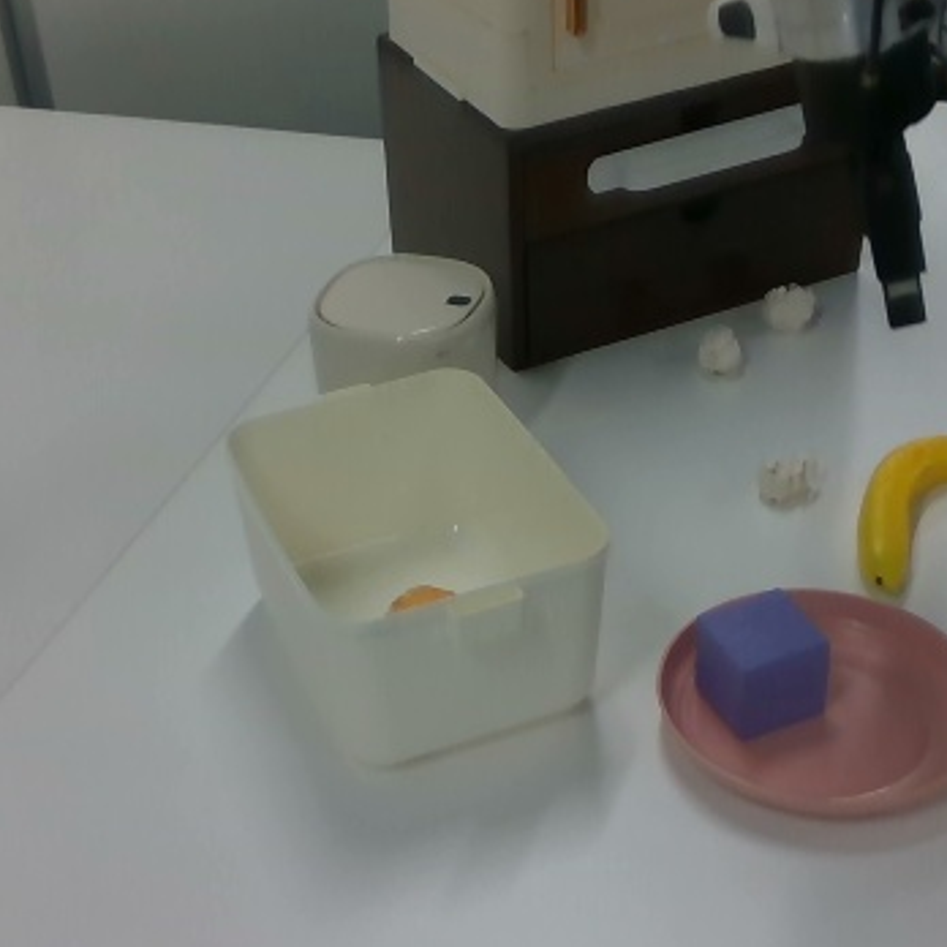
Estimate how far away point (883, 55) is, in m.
0.94
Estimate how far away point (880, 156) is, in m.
0.95
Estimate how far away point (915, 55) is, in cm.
92.5
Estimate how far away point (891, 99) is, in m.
0.93
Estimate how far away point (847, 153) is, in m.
1.00
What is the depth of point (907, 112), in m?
0.94
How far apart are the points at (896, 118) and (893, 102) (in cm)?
1.0
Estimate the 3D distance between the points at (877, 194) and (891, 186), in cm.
0.8
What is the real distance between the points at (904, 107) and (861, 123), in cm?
2.5
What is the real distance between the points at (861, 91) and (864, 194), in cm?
5.7
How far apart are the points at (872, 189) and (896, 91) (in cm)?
5.6
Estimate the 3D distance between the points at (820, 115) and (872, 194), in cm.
5.9
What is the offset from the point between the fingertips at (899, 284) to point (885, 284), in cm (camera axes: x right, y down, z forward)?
-2.3, 0.8, -5.2
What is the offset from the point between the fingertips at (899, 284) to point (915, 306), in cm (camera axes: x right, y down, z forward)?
-0.6, 2.1, -5.5
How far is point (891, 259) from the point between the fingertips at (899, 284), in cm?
8.6
